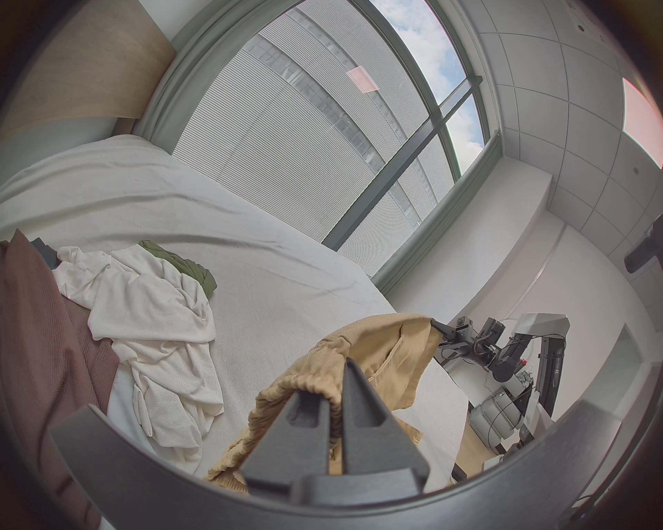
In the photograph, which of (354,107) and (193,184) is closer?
(193,184)

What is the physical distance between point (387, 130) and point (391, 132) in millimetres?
46

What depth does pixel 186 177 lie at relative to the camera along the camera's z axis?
597 mm

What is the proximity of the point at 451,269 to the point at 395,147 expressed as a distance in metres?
1.424

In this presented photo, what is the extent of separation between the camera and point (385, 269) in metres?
1.908

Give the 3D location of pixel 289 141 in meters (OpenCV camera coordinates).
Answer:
(-0.270, -0.793, 0.991)

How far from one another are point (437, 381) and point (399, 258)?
1.337 metres

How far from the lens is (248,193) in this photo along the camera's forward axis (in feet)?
3.458

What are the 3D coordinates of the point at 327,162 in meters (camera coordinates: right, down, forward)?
(-0.025, -0.746, 1.187)

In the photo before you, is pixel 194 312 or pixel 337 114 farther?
pixel 337 114

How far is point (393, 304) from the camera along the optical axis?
81.97 inches

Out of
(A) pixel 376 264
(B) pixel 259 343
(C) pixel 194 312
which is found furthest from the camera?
(A) pixel 376 264

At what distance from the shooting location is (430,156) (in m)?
1.429

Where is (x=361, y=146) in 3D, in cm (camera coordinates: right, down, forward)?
(23.3, -91.6, 121.5)

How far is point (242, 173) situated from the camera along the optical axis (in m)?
0.967

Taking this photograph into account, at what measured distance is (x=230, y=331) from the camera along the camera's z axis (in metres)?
0.284

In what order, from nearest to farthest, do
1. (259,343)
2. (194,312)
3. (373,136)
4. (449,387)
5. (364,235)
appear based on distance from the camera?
(194,312) → (259,343) → (449,387) → (373,136) → (364,235)

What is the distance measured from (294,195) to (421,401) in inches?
53.02

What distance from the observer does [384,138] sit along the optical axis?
124.0 cm

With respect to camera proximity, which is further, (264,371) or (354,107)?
(354,107)

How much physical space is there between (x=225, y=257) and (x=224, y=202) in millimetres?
423

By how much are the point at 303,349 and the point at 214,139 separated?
116.3 cm

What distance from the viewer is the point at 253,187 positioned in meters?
1.049
